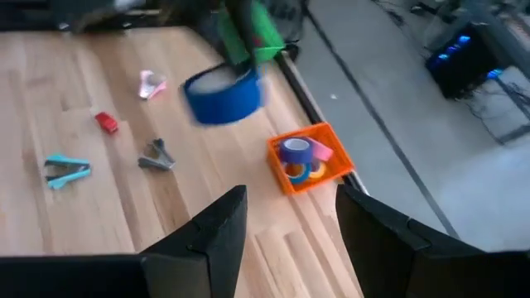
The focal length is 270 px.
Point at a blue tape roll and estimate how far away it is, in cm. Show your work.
Pixel: (224, 106)
Opposite edges: (191, 107), (258, 81)
Apparent size = sqrt((258 - 191)**2 + (107 - 81)**2) = 72 px
True size ~ 5.6 cm
Depth = focal length * true size / apparent size = 270 * 5.6 / 72 = 21.0 cm
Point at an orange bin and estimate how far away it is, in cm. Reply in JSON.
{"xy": [319, 132], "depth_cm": 56.7}
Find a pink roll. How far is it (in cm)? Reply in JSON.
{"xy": [323, 152], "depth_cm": 53.0}
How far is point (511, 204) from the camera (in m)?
2.121
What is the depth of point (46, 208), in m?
0.373
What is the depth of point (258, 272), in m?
0.434
